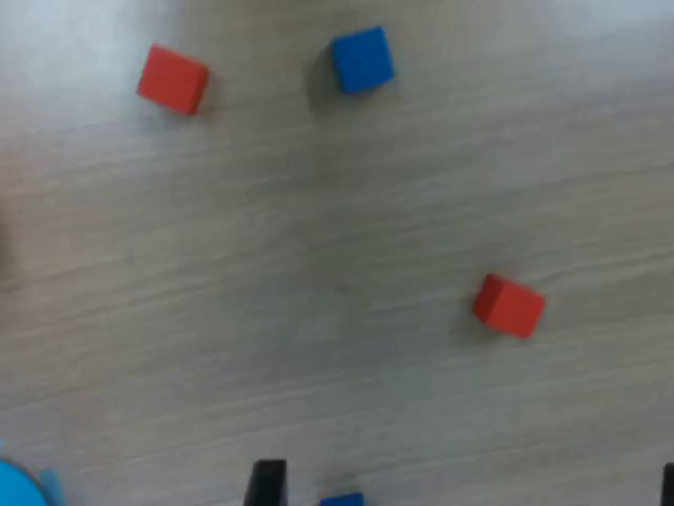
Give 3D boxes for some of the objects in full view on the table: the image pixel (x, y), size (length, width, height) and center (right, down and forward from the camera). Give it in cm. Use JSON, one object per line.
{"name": "red cube", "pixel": [506, 306], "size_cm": [2.9, 2.6, 2.5], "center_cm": [9.2, 2.7, 35.3]}

